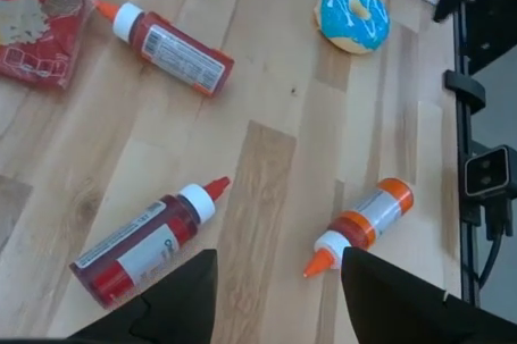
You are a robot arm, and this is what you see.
Query: Forward gap along the approach axis between gripper tips and the blue donut? (Unit: millimetres) Tell me briefly.
Result: 310 mm.
Query: The small orange-capped bottle at <360, 224>, left or right of the fingertips, and how much? (Unit: millimetres) Tell me briefly.
Result: From here, 74 mm right.
Query: From the jaws, how far left or right is the red sauce bottle at <197, 64>? (Unit: millimetres) Tell me briefly.
Result: 53 mm left, approximately.
Query: Camera distance of the small orange-capped bottle at <360, 224>? (Unit: millimetres) Tell me briefly.
Result: Maybe 285 mm.
Query: Find the left/right offset of the blue donut relative to the tips of the gripper. (Unit: millimetres) Tell me briefly.
Result: Should be 97 mm right.
Query: How far should the fingers shift up or down, in the wrist frame, to be in line with the red sauce bottle at <197, 64>? (Unit: millimetres) Tell me briefly.
Result: Looks like 58 mm up.
Query: How much higher or lower than the tool line is the blue donut, as seen by the wrist camera? (Unit: millimetres) Tell me briefly.
Result: Shift 88 mm up to line up.
Query: What distance along the pointing axis separates the jaws from the red sauce bottle at <197, 64>? (Unit: millimetres) Tell me briefly.
Result: 210 mm or so.
